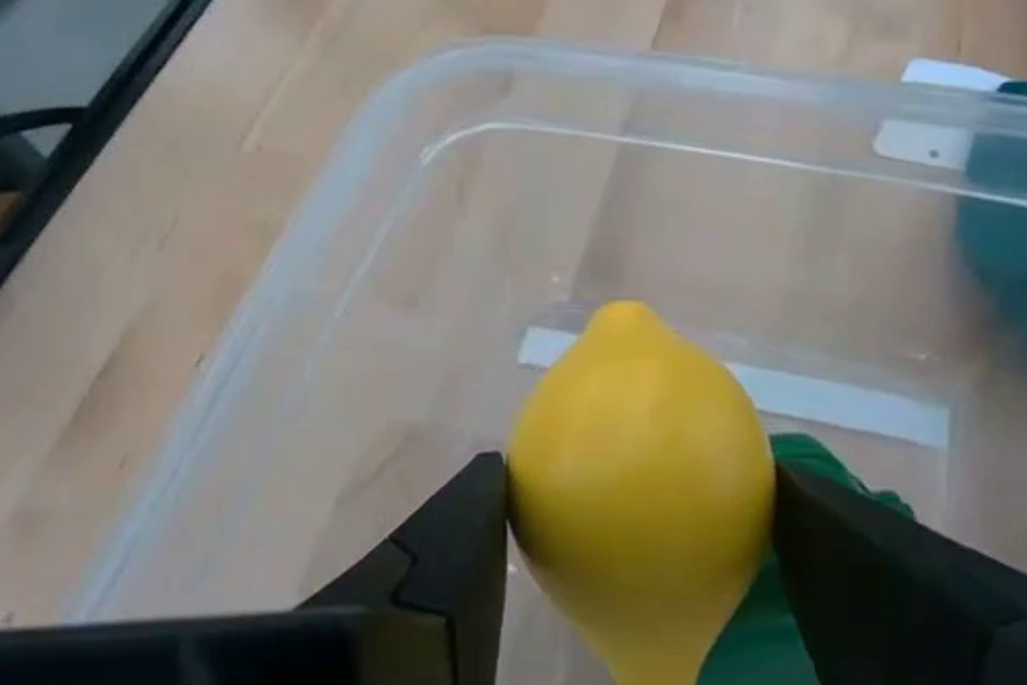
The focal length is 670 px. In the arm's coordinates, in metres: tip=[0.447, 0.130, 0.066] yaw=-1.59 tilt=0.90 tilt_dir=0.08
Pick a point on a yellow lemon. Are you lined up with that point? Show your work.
Yellow lemon: at (642, 496)
Where the gripper would land if lowered straight down: (645, 489)
Offset right in the picture ≈ 0.000 m
Offset up in the picture ≈ -0.008 m
Picture right, in the arm's axes = (cos(yaw), sin(yaw)) = (cos(-1.59), sin(-1.59)) = (-0.019, -1.000)
Picture up, in the arm's axes = (-sin(yaw), cos(yaw)) = (1.000, -0.019)
Move = offset right × picture right + offset up × picture up = 0.000 × (-0.019, -1.000) + (-0.008) × (1.000, -0.019) = (-0.008, 0.000) m
Target = tip + move = (0.447, 0.130) + (-0.008, 0.000) = (0.439, 0.130) m
Distance to move = √((-0.008)² + 0.000²) = 0.008 m
Lined up (within 0.02 m)? 0.008 < 0.02, so yes
